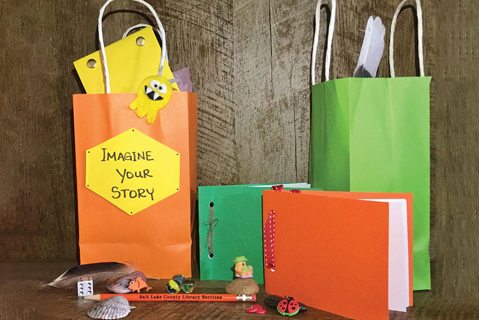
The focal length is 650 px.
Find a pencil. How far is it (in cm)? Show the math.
Position in the image: (177, 297)
Edge pixels: (83, 297), (255, 297)
Apparent size = 255 - 83 = 172 px
Real size ~ 18.1 cm
Distance = focal length * real size / apparent size = 650 * 18.1 / 172 = 68.4 cm
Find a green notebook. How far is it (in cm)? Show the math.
Position in the image: (232, 228)
Edge pixels: (217, 279), (245, 185)
Apparent size = sqrt((245 - 217)**2 + (279 - 185)**2) = 98 px
Real size ~ 11.3 cm
Distance = focal length * real size / apparent size = 650 * 11.3 / 98 = 74.9 cm
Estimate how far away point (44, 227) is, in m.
0.857
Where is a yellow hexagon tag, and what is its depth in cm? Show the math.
Position in the image: (132, 170)
Edge pixels: (87, 167), (179, 174)
Apparent size = sqrt((179 - 87)**2 + (174 - 167)**2) = 92 px
Real size ~ 10.7 cm
Distance = focal length * real size / apparent size = 650 * 10.7 / 92 = 75.6 cm
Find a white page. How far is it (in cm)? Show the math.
Position in the image: (398, 254)
Edge pixels: (395, 199), (400, 310)
Apparent size = sqrt((400 - 395)**2 + (310 - 199)**2) = 111 px
Real size ~ 11.1 cm
Distance = focal length * real size / apparent size = 650 * 11.1 / 111 = 65.0 cm
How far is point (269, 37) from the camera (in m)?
0.828
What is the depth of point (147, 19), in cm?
83.9
